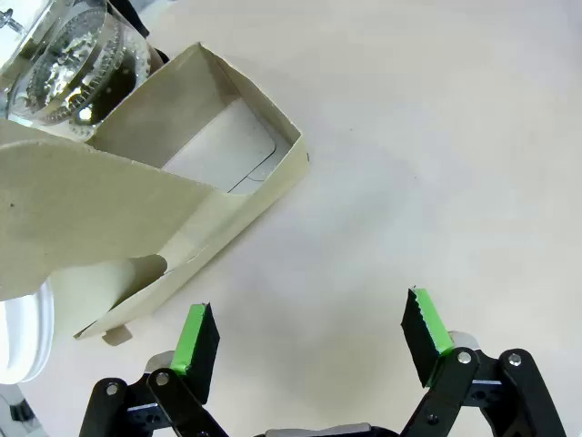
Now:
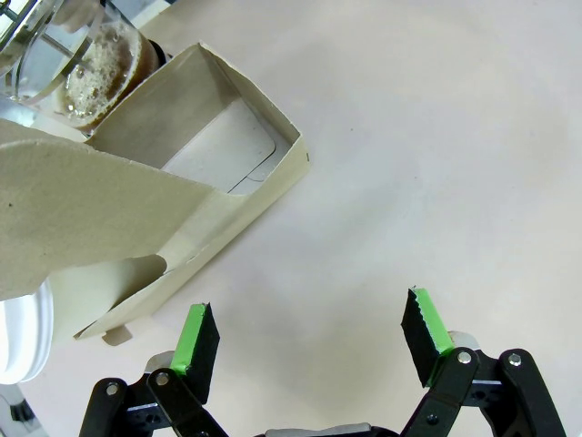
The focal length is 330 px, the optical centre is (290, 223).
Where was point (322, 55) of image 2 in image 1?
[322, 56]
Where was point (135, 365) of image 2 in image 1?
[136, 365]
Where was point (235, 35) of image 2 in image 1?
[236, 35]
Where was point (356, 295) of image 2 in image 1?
[357, 295]
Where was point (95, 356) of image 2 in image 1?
[95, 356]
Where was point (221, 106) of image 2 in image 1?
[221, 106]
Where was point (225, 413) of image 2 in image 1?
[224, 414]
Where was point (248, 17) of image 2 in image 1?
[249, 18]
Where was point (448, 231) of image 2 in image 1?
[449, 231]
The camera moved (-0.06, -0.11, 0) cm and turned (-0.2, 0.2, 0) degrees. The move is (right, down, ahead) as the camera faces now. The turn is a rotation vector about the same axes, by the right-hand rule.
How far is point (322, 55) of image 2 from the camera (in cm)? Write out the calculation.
Same point in image 1: (322, 56)
Lens distortion: too large to triangulate
Depth by eye ≈ 24.6 cm
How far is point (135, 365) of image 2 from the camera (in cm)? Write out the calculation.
Same point in image 1: (136, 365)
Lens distortion: too large to triangulate
Depth by eye ≈ 25.2 cm
